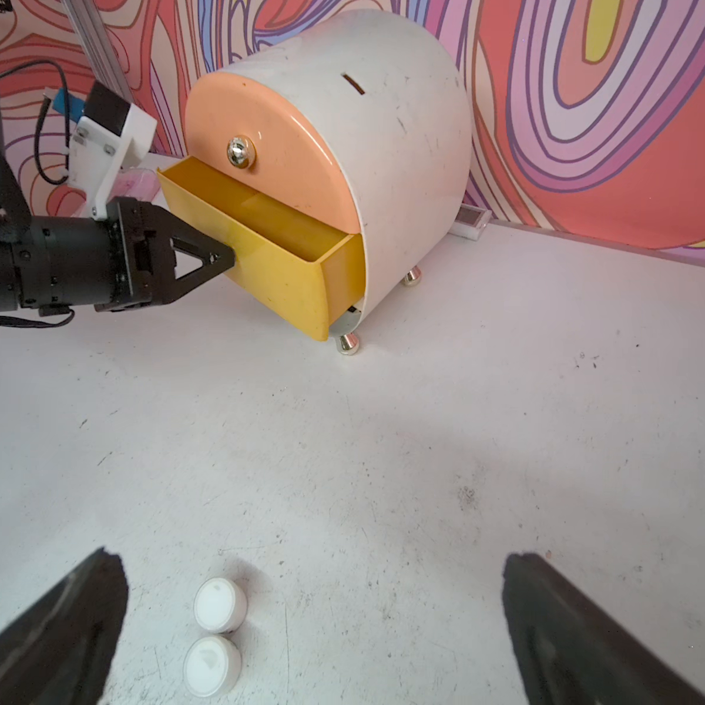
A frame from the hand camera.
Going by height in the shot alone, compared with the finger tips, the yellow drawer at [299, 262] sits higher.
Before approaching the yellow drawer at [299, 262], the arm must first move 0.019 m left and 0.011 m up.
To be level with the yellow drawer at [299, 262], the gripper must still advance 0.229 m.
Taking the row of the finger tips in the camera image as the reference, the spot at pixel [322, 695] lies below it.
